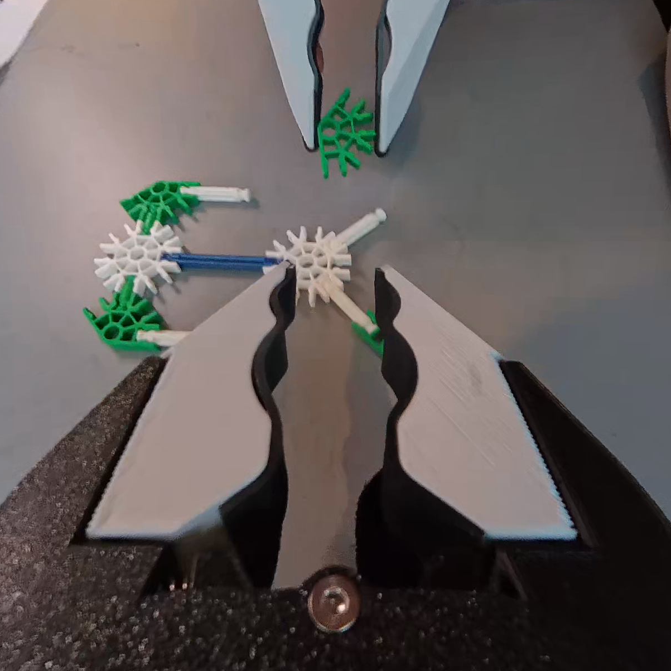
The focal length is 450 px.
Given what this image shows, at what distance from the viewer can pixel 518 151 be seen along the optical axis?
21.9 cm

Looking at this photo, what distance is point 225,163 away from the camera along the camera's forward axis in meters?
0.23

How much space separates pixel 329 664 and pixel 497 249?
18.1cm

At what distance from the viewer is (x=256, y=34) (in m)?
0.26

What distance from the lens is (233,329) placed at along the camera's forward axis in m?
0.10

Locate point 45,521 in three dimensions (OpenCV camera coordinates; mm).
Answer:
(-41, 26, 66)

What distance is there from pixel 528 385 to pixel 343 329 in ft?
0.34

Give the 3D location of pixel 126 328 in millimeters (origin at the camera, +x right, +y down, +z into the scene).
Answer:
(-85, -4, 184)

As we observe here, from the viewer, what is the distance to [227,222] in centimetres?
21.1

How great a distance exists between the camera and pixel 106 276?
0.20m

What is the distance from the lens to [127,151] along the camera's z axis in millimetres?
231

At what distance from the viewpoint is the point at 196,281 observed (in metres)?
0.20

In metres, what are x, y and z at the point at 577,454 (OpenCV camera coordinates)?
(0.041, 0.020, 0.076)

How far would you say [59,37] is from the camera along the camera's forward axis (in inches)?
10.65
